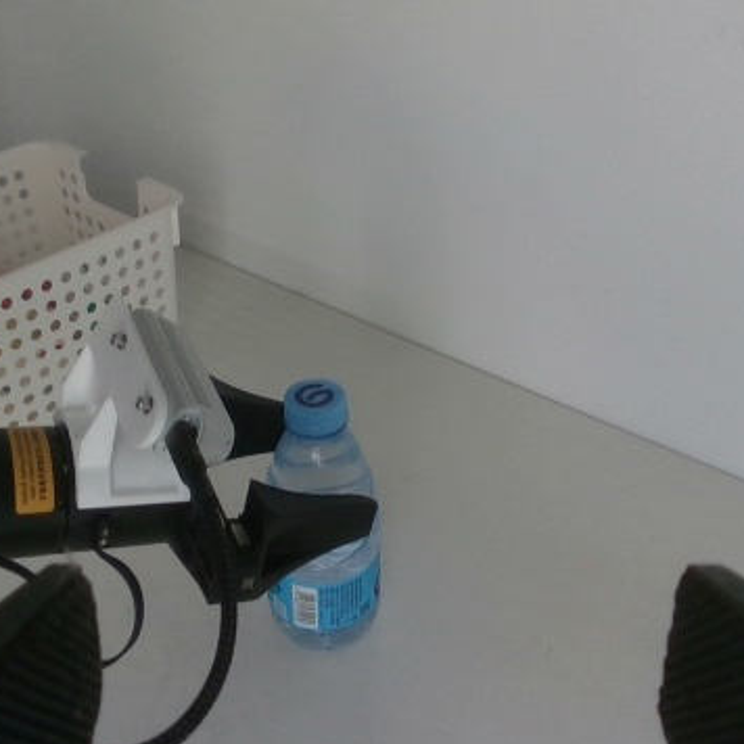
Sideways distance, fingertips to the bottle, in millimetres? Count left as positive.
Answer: 11
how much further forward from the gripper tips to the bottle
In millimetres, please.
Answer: 326
